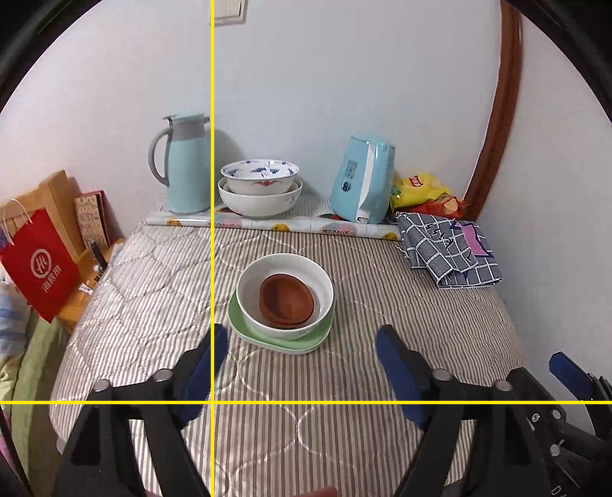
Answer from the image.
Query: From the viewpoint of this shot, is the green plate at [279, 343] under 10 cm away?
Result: No
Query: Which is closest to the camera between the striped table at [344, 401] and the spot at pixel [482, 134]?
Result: The striped table at [344, 401]
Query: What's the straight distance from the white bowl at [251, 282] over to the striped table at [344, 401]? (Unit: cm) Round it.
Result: 20 cm
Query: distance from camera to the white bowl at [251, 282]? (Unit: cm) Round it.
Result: 30 cm
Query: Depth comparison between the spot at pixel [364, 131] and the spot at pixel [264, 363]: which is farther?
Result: The spot at pixel [364, 131]
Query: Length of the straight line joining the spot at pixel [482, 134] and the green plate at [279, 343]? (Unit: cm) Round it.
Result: 82 cm
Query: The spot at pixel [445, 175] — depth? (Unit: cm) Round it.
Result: 60 cm
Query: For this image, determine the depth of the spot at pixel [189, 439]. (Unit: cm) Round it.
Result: 20 cm
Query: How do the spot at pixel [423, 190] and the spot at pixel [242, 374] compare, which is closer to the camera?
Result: The spot at pixel [242, 374]
